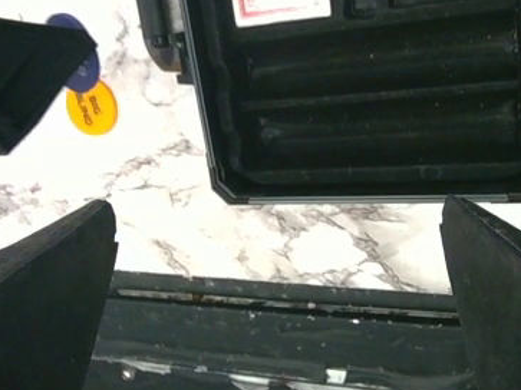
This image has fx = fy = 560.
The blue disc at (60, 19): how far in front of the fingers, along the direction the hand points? around 0.173m
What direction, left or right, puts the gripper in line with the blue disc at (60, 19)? left
